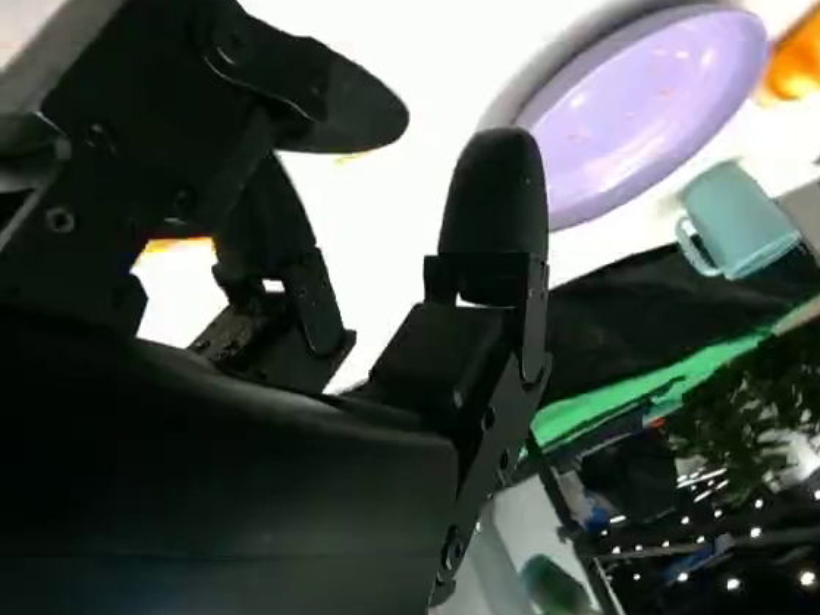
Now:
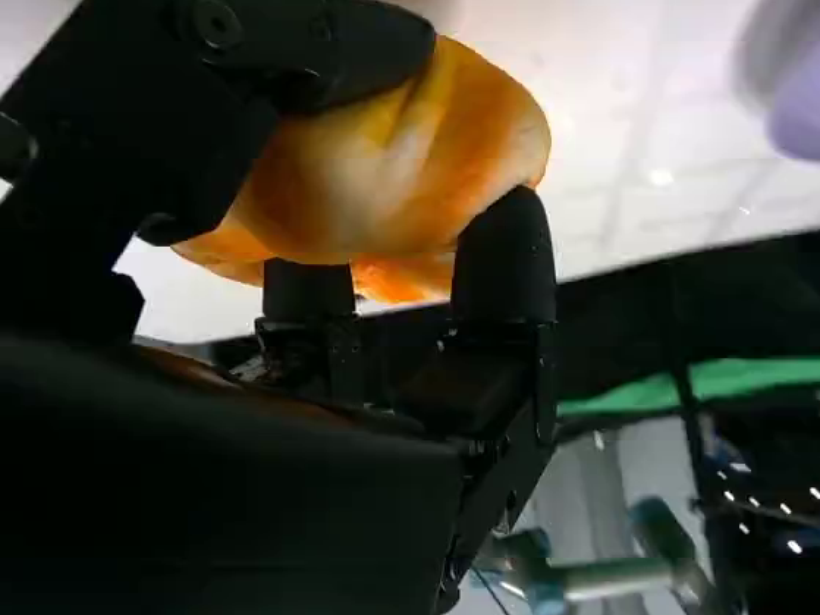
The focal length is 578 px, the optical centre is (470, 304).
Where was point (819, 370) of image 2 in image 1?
[628, 394]
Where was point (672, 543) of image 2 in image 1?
[565, 593]
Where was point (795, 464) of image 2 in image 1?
[657, 496]
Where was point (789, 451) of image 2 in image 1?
[647, 484]
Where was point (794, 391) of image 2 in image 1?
[620, 420]
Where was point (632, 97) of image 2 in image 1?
[407, 212]
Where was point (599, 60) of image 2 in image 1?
[379, 194]
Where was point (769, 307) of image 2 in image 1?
[574, 352]
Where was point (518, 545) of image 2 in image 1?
out of view
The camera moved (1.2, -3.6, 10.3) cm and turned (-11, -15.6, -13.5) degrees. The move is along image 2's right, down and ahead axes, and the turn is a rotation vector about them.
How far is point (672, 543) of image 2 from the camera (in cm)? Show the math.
Same point in image 1: (565, 593)
Lens distortion: small
Corrected for the turn = (565, 593) rotated by (11, 15.6, 13.5) degrees = (663, 511)
Shift in y = 511 - 543 = -32 px
Pixels from centre = 511 - 304 = 207 px
Depth = (focal length * move down - pixels from centre * move ahead) / shift = (578 * (-3.6) - 207 * 10.3) / (-32) = (-2080.8 - 2132.1) / (-32) = -4212.9 / (-32) = 131.7 cm
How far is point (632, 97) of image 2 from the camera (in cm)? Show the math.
Same point in image 1: (407, 212)
Lens distortion: small
Corrected for the turn = (407, 212) rotated by (11, 15.6, 13.5) degrees = (604, 97)
Shift in x = 604 - 632 = -28 px
Pixels from centre = 604 - 470 = 134 px
Depth = (focal length * move right - pixels from centre * move ahead) / shift = (578 * 1.2 - 134 * 10.3) / (-28) = (693.6 - 1380.2) / (-28) = -686.6 / (-28) = 24.5 cm
